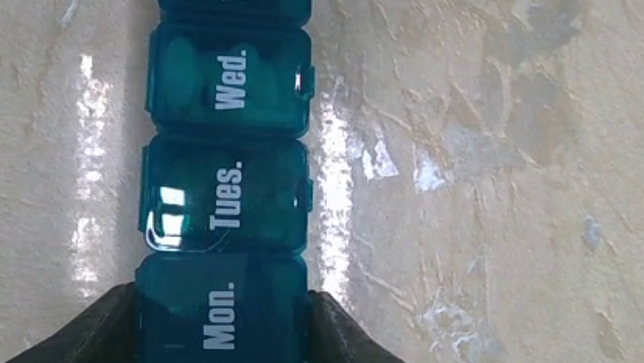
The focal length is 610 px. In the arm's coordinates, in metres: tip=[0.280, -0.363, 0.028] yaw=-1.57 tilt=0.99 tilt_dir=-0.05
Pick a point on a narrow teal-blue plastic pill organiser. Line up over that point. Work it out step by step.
Narrow teal-blue plastic pill organiser: pixel (226, 176)
Going straight down, the gripper lands at: (222, 304)
Offset right in the image ≈ 0.001 m
Offset up in the image ≈ 0.030 m
Image right, in the arm's axes = (cos(yaw), sin(yaw)) = (cos(-1.57), sin(-1.57)) = (0.001, -1.000)
Image up, in the arm's axes = (-sin(yaw), cos(yaw)) = (1.000, 0.001)
Move = offset right * image right + offset up * image up = 0.001 * (0.001, -1.000) + 0.030 * (1.000, 0.001) = (0.030, -0.001) m
Goal = tip + move = (0.280, -0.363) + (0.030, -0.001) = (0.310, -0.364) m
Distance to move = sqrt(0.030^2 + (-0.001)^2) = 0.030 m
Already lined up (within 0.02 m)? 0.030 >= 0.02, so no
